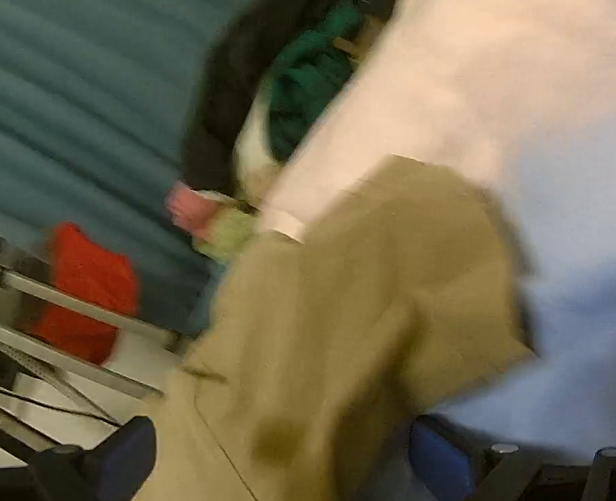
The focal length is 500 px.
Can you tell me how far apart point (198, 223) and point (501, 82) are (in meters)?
0.952

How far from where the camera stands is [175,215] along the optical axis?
3.553 feet

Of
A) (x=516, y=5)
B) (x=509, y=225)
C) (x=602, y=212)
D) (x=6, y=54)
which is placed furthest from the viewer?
(x=6, y=54)

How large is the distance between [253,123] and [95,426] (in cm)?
115.9

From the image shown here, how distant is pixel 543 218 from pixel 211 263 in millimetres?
1153

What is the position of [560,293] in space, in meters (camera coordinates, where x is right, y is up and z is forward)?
(0.064, -0.009, 0.116)

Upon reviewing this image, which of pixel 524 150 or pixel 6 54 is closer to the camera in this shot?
pixel 524 150

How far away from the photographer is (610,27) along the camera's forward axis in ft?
0.416

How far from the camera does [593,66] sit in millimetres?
130

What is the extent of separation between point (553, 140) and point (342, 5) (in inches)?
31.39

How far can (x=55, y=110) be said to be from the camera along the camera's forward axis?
1.116 meters

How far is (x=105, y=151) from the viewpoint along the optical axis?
118.2 centimetres

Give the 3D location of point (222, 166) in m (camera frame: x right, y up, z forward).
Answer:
(-0.149, 0.151, 0.877)

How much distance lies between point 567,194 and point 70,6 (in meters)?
1.291

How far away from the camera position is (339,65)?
2.722ft

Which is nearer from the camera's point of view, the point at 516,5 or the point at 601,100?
the point at 601,100

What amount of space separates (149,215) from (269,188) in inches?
20.17

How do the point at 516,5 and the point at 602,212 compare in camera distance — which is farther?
the point at 516,5

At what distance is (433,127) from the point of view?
19.7cm

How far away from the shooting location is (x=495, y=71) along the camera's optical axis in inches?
6.73

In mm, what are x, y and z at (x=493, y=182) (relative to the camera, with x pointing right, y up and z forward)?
(60, 23, 156)

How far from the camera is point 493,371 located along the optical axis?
0.111 m

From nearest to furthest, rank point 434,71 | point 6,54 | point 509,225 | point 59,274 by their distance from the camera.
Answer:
point 509,225 < point 434,71 < point 59,274 < point 6,54
